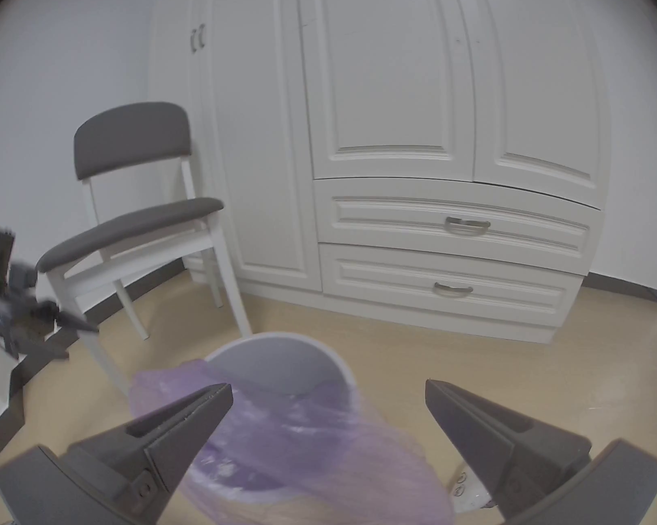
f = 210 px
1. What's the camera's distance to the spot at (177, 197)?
approximately 78.1 cm
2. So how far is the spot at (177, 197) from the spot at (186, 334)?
approximately 58.4 cm
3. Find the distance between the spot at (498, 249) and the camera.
approximately 43.8 cm
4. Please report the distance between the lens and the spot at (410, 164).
approximately 45.6 cm
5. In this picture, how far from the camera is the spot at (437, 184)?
approximately 44.6 cm
